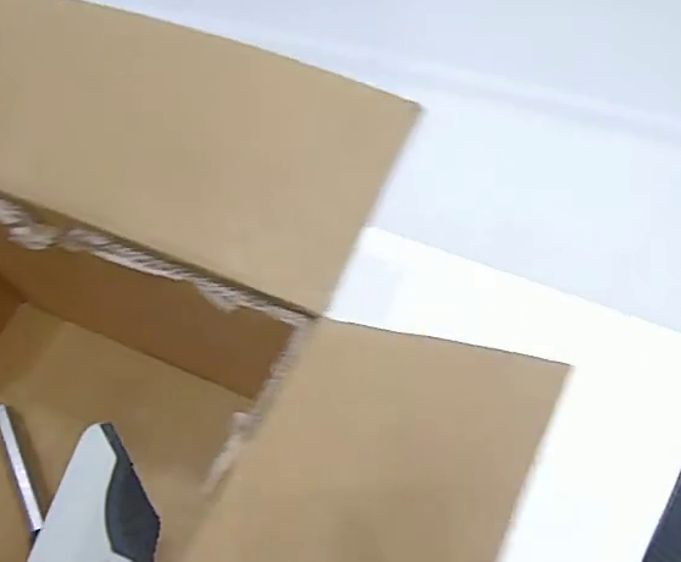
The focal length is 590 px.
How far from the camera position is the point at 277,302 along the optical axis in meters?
0.288

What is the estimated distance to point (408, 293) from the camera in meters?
0.462

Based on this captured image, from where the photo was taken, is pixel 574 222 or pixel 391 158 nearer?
pixel 391 158

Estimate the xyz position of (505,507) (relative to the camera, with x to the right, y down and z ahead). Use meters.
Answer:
(0.055, 0.081, 0.194)

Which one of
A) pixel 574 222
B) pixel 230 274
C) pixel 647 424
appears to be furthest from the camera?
pixel 574 222

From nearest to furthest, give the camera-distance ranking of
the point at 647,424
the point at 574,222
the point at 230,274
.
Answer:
the point at 230,274 < the point at 647,424 < the point at 574,222

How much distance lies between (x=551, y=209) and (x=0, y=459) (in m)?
1.079

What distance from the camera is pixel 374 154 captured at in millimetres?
304

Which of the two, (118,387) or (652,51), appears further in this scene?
(652,51)

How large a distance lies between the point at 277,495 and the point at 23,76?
28.7 cm

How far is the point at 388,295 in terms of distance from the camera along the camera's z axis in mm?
463

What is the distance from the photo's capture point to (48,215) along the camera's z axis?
1.114 ft

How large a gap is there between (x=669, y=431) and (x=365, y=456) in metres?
0.267

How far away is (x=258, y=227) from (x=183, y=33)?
131mm

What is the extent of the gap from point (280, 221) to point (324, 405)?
99 mm

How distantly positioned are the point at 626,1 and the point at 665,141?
526mm

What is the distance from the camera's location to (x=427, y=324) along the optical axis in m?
0.444

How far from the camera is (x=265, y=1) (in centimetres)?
171.0

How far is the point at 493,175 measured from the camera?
4.251 feet

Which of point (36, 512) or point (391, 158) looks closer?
point (391, 158)

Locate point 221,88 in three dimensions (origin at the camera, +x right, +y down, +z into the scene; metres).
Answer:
(-0.064, -0.097, 0.338)

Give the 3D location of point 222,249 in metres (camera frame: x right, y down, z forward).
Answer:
(-0.058, -0.011, 0.302)

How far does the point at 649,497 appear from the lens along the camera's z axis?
352mm
